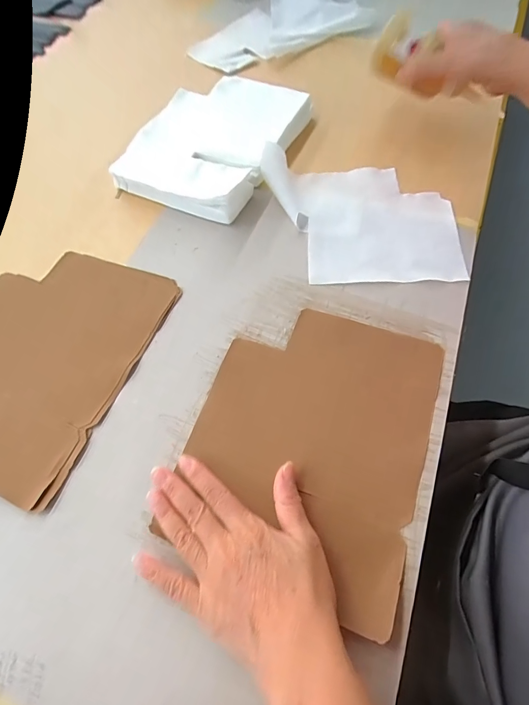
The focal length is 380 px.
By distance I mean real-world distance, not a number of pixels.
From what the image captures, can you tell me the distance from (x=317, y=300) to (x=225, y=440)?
0.563ft

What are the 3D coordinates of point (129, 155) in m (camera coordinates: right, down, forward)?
(-0.168, -0.245, 0.470)

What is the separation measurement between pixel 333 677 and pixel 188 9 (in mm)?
916

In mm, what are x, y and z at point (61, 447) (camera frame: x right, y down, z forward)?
(-182, 85, 338)

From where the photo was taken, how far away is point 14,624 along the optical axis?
281 millimetres

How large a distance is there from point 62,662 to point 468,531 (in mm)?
331

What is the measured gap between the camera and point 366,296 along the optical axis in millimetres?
392

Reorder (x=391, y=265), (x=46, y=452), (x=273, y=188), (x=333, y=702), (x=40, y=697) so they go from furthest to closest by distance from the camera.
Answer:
(x=273, y=188)
(x=391, y=265)
(x=46, y=452)
(x=40, y=697)
(x=333, y=702)

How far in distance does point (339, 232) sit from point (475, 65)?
0.728ft

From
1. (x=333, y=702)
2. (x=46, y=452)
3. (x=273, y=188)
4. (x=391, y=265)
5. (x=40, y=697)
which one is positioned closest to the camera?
(x=333, y=702)

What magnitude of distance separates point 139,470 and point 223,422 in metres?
0.083

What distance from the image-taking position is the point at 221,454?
12.90 inches

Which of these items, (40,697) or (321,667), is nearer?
(321,667)

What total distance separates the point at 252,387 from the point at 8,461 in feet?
0.738

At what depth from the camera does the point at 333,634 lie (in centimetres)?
23.3

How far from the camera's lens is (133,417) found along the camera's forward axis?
0.349 m

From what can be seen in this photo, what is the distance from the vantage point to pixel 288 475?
304mm

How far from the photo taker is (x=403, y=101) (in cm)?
49.6

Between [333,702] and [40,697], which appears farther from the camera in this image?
[40,697]

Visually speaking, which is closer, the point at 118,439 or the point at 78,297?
the point at 118,439

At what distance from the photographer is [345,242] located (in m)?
0.428

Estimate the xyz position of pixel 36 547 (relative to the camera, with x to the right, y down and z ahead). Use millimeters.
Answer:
(-184, 157, 305)

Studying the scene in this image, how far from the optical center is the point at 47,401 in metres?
0.363
